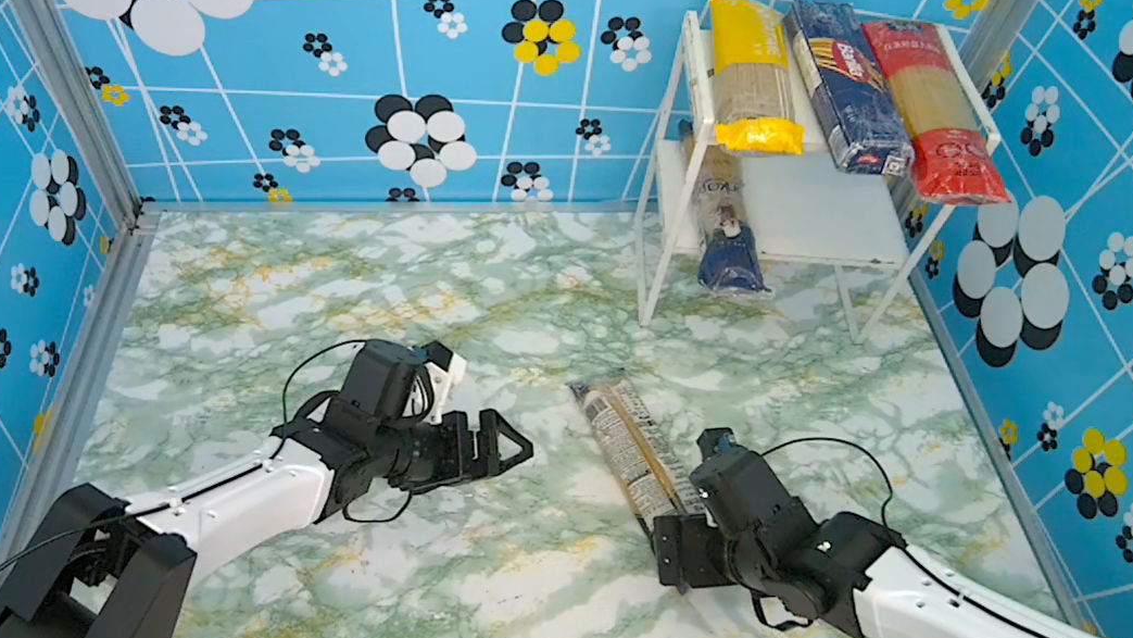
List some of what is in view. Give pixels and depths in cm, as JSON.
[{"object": "dark blue clear spaghetti bag", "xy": [731, 257], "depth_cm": 90.0}]
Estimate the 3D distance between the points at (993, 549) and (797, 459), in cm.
21.7
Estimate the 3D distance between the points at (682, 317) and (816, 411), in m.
0.204
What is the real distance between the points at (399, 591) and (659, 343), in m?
0.466
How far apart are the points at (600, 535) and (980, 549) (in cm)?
42.1
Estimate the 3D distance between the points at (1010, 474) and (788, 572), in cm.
57.0
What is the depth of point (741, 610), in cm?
85.0
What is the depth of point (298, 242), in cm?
118.8
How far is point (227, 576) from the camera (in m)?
0.876
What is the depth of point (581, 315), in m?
1.099
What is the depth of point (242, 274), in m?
1.152
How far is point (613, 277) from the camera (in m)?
1.141
